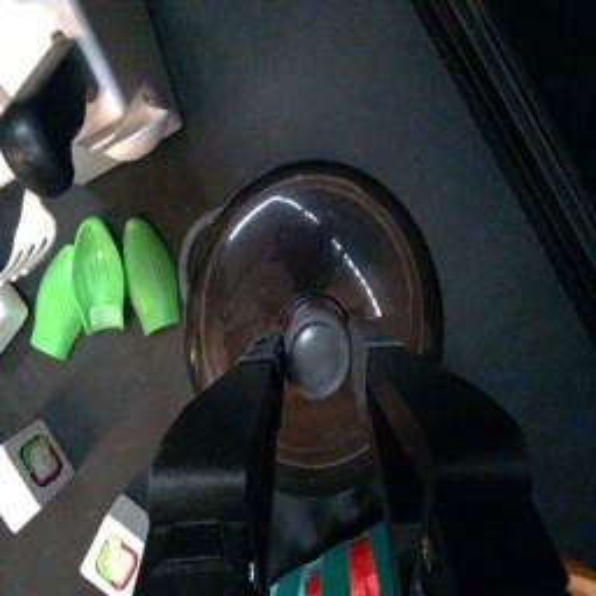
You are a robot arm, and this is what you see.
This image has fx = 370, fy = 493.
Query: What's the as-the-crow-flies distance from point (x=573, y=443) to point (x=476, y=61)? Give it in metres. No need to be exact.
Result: 0.20 metres
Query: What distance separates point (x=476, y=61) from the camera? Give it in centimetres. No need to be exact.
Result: 23 centimetres
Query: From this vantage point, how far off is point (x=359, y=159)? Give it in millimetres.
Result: 233 millimetres
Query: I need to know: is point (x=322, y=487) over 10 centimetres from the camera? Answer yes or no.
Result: yes
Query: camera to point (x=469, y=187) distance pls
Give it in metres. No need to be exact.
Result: 0.24 metres
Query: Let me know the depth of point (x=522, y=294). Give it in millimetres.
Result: 242 millimetres
